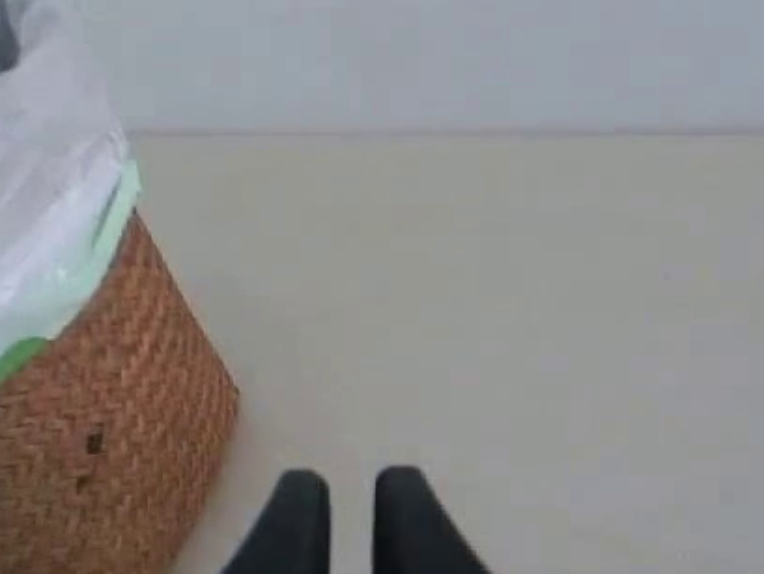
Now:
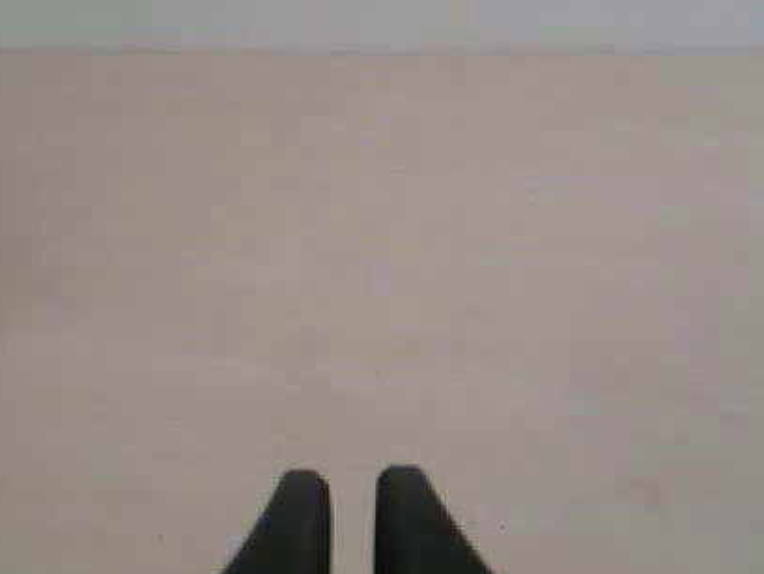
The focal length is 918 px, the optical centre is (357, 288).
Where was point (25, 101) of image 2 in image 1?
[294, 214]
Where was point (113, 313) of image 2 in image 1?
hidden
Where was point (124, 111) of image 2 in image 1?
[399, 227]
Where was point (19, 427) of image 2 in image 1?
out of view
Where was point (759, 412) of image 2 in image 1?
out of view
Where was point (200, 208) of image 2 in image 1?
[509, 382]
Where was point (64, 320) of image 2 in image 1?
hidden
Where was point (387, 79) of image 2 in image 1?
[702, 173]
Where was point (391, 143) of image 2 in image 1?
[726, 280]
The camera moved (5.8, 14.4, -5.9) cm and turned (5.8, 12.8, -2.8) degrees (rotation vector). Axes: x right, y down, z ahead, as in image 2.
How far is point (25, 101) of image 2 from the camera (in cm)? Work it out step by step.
Same point in image 1: (294, 214)
Lens distortion: small
Corrected for the turn = (294, 214) rotated by (-5.8, -12.8, 2.8) degrees = (83, 298)
Disparity in y = 298 - 101 = 197 px
Pixels from centre = 298 - 288 = 10 px
Depth = (focal length * move down - pixels from centre * move ahead) / disparity = (918 * 14.4 - 10 * (-5.9)) / 197 = (13219.2 - (-59)) / 197 = 13278.2 / 197 = 67.4 cm
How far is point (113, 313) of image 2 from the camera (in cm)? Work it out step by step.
Same point in image 1: hidden, so can't triangulate
Estimated depth ~ 45.7 cm
